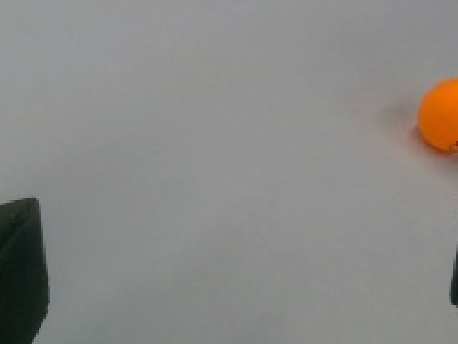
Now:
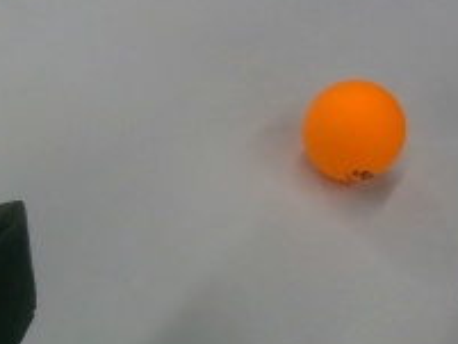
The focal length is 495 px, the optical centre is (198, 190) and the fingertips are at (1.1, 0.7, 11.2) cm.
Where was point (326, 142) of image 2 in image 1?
[435, 121]
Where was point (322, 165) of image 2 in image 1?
[430, 137]
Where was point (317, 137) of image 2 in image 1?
[429, 117]
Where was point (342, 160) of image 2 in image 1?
[447, 134]
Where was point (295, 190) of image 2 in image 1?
[404, 155]
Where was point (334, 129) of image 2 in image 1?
[443, 112]
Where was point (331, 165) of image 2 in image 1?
[437, 137]
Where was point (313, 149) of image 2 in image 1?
[424, 125]
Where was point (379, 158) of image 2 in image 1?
out of view
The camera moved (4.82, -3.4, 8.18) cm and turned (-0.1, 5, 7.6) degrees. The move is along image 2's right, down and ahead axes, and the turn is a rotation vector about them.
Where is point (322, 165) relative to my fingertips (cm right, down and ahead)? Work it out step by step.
In image 1: (430, 137)
Lens distortion: small
Without the rotation = (430, 137) rotated by (0.1, -5, -7.6) degrees = (371, 112)
Disparity in y = 112 - 165 = -53 px
Pixels from centre = 112 - 190 = -78 px
Depth = (focal length * move down - pixels from centre * move ahead) / disparity = (495 * (-3.4) - (-78) * 8.18) / (-53) = (-1683 - (-638.04)) / (-53) = -1044.96 / (-53) = 19.7 cm
Right of the camera = (x - centre x) * depth / focal length = (322 - 198) * 19.7 / 495 = 4.9 cm
Down from the camera = (y - centre y) * depth / focal length = (165 - 190) * 19.7 / 495 = -1.0 cm
Offset = (right, down, depth) - fingertips = (4.9, -1.0, 19.7) - (1.1, 0.7, 11.2) = (3.8, -1.7, 8.5) cm
Between the fingers? no
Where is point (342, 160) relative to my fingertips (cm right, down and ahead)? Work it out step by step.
In image 1: (447, 134)
Lens distortion: small
Without the rotation = (447, 134) rotated by (0.1, -5, -7.6) degrees = (386, 107)
Disparity in y = 107 - 160 = -53 px
Pixels from centre = 107 - 190 = -83 px
Depth = (focal length * move down - pixels from centre * move ahead) / disparity = (495 * (-3.4) - (-83) * 8.18) / (-53) = (-1683 - (-678.94)) / (-53) = -1004.06 / (-53) = 18.9 cm
Right of the camera = (x - centre x) * depth / focal length = (342 - 198) * 18.9 / 495 = 5.5 cm
Down from the camera = (y - centre y) * depth / focal length = (160 - 190) * 18.9 / 495 = -1.1 cm
Offset = (right, down, depth) - fingertips = (5.5, -1.1, 18.9) - (1.1, 0.7, 11.2) = (4.4, -1.8, 7.7) cm
Between the fingers? no
